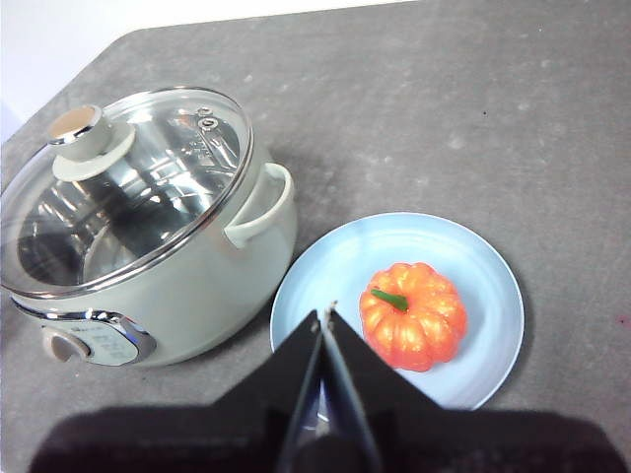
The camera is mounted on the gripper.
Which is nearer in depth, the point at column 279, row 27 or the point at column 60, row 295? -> The point at column 60, row 295
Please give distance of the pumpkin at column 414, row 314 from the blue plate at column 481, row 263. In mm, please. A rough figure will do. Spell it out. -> Ninety-seven millimetres
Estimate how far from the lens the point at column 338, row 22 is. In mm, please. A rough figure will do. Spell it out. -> Seven hundred forty-two millimetres
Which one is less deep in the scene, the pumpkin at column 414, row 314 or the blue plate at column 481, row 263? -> The pumpkin
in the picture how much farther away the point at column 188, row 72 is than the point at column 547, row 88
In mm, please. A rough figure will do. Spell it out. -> Two hundred seventy-one millimetres
